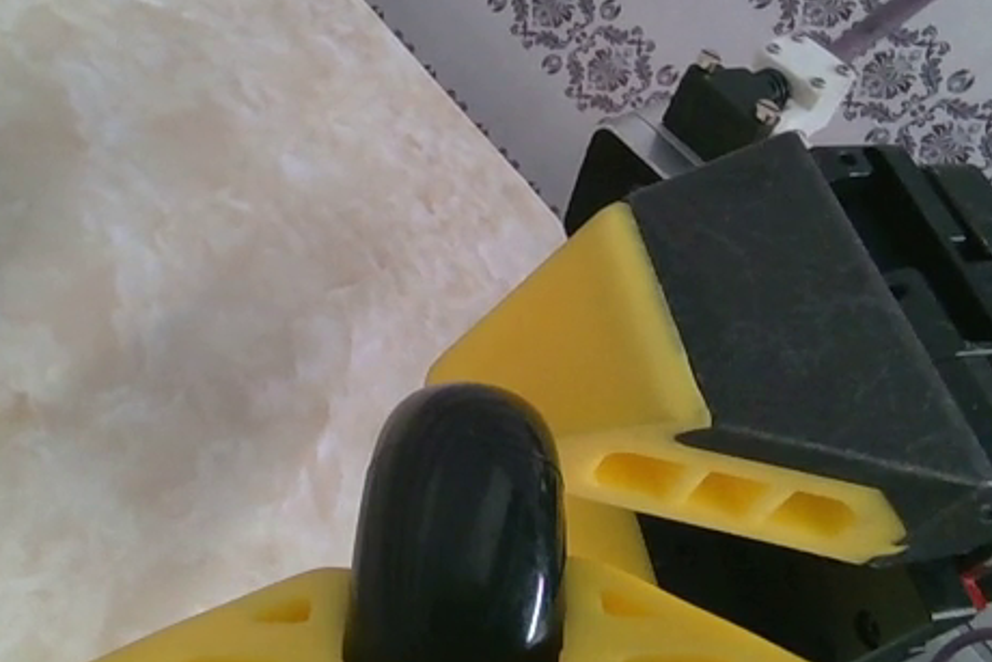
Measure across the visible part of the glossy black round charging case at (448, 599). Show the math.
True size ≈ 1.9 cm
Edges: (350, 599), (563, 599)
Size in the image = 563 − 350 = 213 px
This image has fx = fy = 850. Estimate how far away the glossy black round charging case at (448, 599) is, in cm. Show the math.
Depth = focal length × true size ÷ size in the image = 850 × 1.9 ÷ 213 = 7.6 cm
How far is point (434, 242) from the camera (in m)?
0.47
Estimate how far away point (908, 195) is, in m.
0.13
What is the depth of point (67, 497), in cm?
25.9
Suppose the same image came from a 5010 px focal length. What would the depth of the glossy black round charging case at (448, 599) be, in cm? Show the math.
Depth = focal length × true size ÷ size in the image = 5010 × 1.9 ÷ 213 = 44.7 cm
